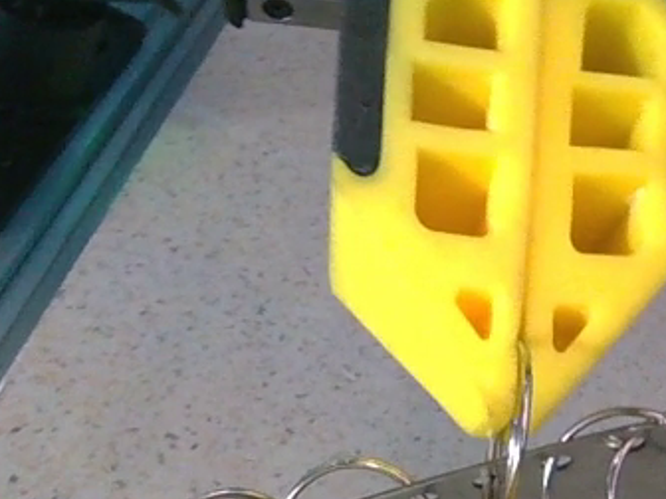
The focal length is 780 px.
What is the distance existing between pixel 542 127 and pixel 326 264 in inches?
13.74

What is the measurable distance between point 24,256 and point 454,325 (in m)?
0.314

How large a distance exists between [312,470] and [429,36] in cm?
28.0

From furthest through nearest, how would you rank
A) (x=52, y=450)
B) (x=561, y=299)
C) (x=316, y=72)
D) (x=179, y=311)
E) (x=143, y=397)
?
(x=316, y=72)
(x=179, y=311)
(x=143, y=397)
(x=52, y=450)
(x=561, y=299)

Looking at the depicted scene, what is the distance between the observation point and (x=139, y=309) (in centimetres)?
37.3

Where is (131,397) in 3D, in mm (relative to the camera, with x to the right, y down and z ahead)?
(-84, 63, 342)

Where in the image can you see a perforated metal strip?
(605, 472)

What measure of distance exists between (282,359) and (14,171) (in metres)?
0.151

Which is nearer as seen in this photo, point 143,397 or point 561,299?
point 561,299

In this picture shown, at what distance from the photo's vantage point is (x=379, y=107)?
96 mm

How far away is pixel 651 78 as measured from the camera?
99 millimetres

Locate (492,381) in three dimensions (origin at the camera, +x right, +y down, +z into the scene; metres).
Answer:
(0.019, 0.016, 0.093)

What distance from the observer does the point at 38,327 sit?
34.7 cm

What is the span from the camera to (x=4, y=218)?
1.208ft

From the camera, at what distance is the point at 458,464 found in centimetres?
38.8

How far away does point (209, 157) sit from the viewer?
46.0cm

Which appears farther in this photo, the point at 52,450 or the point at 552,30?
the point at 52,450

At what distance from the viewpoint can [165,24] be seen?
1.723ft
